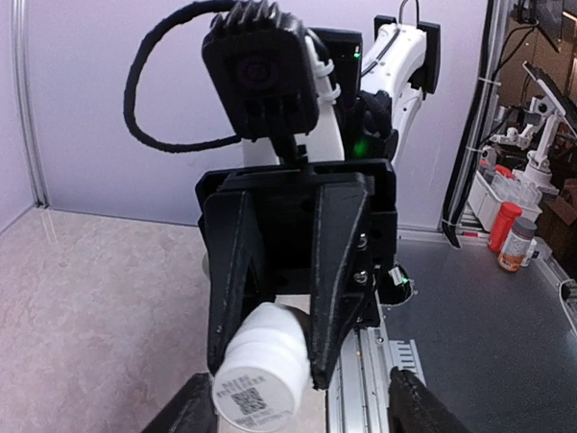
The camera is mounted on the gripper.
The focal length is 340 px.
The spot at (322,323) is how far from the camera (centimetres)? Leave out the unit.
10.3
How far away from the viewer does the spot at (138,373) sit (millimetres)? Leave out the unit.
363
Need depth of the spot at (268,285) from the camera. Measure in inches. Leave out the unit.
6.2
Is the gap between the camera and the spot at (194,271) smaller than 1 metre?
Yep.
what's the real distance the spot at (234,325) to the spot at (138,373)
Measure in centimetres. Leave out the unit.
34.0
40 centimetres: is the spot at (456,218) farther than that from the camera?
Yep.
